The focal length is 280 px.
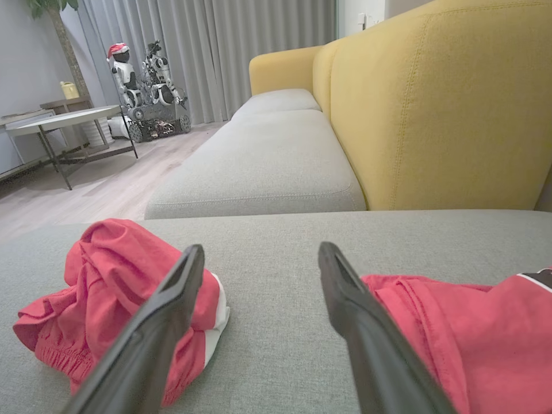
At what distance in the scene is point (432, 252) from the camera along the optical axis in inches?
13.84

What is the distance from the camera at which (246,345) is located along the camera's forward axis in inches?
9.78

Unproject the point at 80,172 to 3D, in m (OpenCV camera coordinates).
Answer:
(-1.667, -0.300, 2.315)

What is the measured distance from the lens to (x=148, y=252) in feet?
0.71

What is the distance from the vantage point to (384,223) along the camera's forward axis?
0.43 m

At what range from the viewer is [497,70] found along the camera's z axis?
0.47m

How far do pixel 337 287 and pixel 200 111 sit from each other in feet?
13.14

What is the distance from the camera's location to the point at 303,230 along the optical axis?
425 millimetres

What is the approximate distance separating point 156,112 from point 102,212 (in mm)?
2097

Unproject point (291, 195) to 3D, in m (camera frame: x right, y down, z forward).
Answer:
(0.035, -0.026, 0.657)

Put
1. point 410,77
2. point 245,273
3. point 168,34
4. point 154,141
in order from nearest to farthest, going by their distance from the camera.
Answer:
point 245,273, point 410,77, point 154,141, point 168,34

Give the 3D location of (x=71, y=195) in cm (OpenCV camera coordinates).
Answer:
(-138.1, -8.3, 182.1)

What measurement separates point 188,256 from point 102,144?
141.86 inches

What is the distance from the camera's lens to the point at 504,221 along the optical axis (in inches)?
16.60

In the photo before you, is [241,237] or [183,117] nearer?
[241,237]

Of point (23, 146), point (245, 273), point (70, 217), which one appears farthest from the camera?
point (23, 146)

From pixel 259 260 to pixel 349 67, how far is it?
830 mm

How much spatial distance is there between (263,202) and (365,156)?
10.79 inches

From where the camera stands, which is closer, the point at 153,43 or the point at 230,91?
the point at 153,43

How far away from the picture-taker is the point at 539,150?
1.716ft

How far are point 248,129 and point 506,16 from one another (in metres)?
0.85

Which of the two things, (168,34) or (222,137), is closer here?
(222,137)

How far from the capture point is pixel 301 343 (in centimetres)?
24.6
